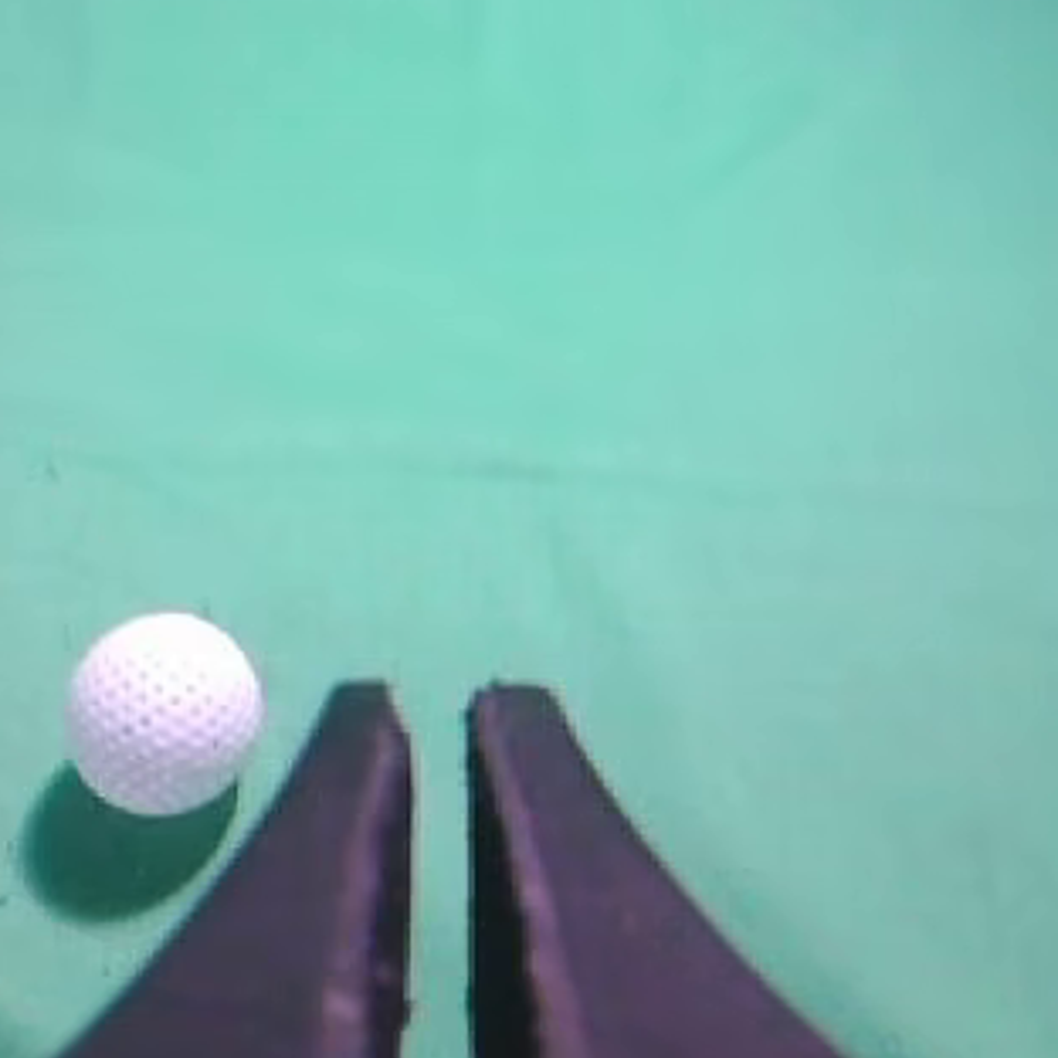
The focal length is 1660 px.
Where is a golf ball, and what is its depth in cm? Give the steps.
Position in the image: (164, 713)
Edges: (152, 614), (181, 815)
Span in pixels = √((181 − 152)² + (815 − 614)²) = 203 px
Real span ≈ 4.0 cm
Depth = focal length × real span ÷ span in pixels = 1660 × 4.0 ÷ 203 = 32.7 cm
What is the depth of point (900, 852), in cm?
33.8
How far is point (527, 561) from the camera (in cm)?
39.5
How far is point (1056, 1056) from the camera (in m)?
0.308
